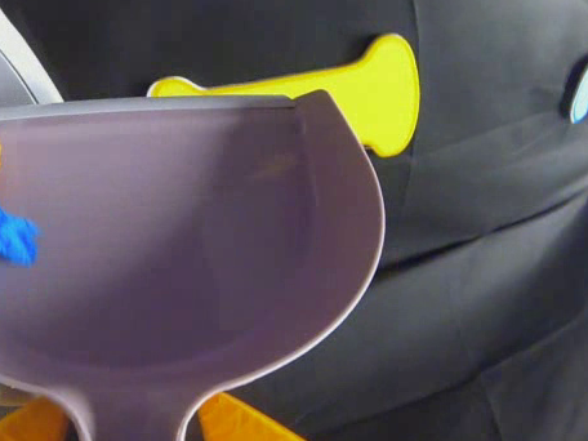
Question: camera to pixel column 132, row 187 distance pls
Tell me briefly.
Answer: Depth: 151 millimeters.

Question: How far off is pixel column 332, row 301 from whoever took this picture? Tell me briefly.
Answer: Pixel column 332, row 301 sits about 143 millimeters away.

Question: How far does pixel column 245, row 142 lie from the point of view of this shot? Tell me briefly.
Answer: The camera is 172 millimeters from pixel column 245, row 142.

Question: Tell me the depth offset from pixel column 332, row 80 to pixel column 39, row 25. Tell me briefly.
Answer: Approximately -108 millimeters.

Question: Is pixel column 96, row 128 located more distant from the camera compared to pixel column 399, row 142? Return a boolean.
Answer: false

